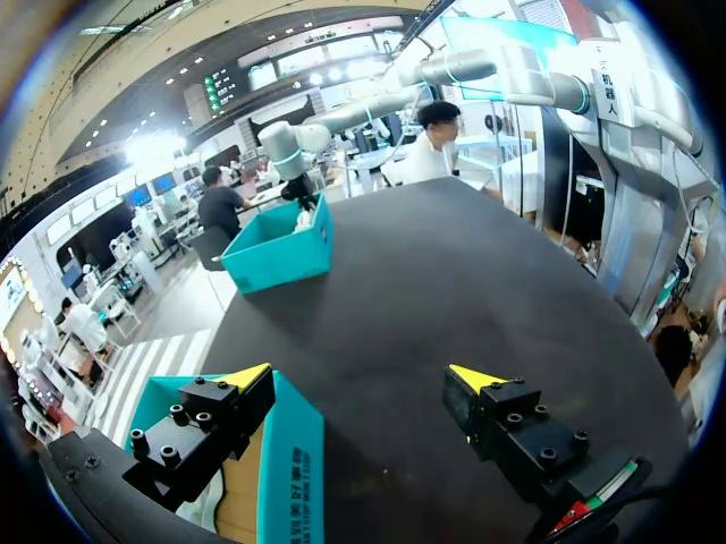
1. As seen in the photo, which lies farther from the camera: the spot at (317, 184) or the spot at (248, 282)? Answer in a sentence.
The spot at (317, 184) is further away.
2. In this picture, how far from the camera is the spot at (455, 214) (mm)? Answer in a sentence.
The camera is 765 mm from the spot at (455, 214).
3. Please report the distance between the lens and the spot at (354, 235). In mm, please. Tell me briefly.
Approximately 815 mm.
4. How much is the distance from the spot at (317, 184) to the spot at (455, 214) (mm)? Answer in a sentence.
They're about 2249 mm apart.
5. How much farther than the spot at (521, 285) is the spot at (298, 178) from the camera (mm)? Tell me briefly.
Looks like 293 mm.
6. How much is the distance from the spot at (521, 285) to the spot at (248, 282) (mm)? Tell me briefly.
About 719 mm, straight-line.
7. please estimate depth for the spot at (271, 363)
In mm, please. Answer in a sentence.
That's 447 mm.
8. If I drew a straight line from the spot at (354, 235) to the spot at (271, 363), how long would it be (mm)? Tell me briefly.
About 514 mm.
